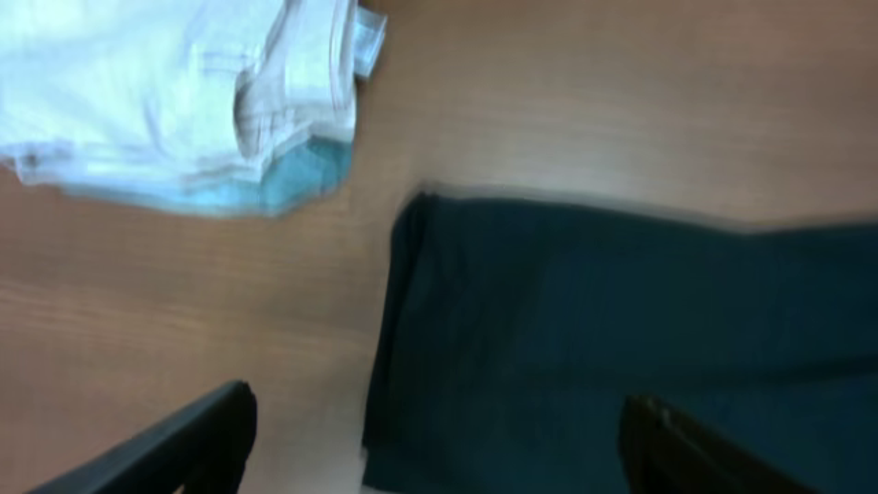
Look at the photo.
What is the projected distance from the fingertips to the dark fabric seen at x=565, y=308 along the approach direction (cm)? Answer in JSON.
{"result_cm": 25.1}
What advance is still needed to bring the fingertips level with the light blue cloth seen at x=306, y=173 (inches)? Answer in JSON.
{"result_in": 10.2}
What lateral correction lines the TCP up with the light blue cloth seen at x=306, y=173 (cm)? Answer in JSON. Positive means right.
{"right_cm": -10.2}
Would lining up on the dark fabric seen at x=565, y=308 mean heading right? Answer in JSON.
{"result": true}
